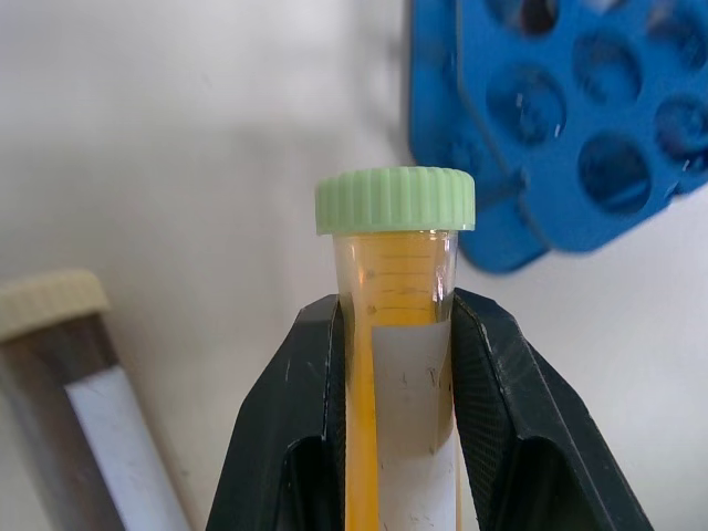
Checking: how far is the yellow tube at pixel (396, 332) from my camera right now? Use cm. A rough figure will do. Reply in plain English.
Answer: The depth at the yellow tube at pixel (396, 332) is 8 centimetres.
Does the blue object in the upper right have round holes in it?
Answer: Yes, it does.
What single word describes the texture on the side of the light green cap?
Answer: Ridged
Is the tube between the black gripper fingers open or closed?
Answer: The tube is closed with its cap on.
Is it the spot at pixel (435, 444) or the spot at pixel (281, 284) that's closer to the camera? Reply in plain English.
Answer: Looking at the spot at pixel (435, 444) and the spot at pixel (281, 284), the camera sits closer to the spot at pixel (435, 444).
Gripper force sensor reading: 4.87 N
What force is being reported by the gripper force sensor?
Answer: The gripper force sensor reports 4.87 N.
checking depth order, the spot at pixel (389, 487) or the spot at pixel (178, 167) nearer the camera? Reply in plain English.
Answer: Of the spot at pixel (389, 487) and the spot at pixel (178, 167), the shallower in depth is the spot at pixel (389, 487).
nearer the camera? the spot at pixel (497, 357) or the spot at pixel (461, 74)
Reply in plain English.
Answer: For the spot at pixel (497, 357) versus the spot at pixel (461, 74), closer to the camera is the spot at pixel (497, 357).
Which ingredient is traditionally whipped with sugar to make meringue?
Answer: Egg whites
